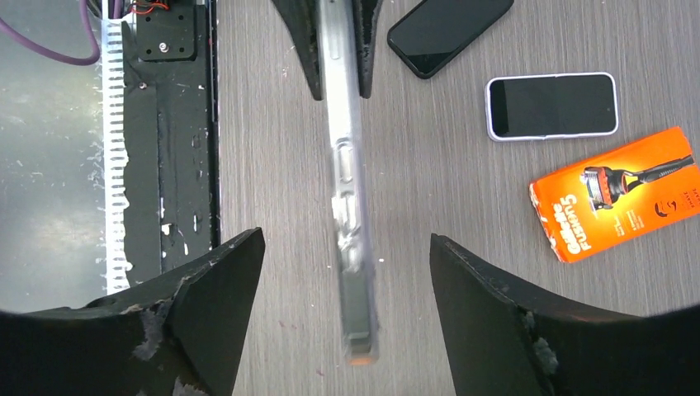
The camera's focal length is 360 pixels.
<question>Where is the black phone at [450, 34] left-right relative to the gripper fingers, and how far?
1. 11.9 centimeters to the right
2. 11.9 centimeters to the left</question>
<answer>1</answer>
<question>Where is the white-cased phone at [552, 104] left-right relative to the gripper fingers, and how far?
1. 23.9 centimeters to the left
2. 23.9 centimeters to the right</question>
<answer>2</answer>
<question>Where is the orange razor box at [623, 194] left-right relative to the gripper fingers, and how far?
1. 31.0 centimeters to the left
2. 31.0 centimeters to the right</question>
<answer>2</answer>
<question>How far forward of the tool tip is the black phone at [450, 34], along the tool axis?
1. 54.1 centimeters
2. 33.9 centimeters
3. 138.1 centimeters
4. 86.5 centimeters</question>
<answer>2</answer>
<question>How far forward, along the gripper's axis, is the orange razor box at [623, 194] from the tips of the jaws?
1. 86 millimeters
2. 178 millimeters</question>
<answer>2</answer>
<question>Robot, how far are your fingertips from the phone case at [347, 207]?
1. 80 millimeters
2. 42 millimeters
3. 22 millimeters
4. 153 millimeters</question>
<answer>2</answer>
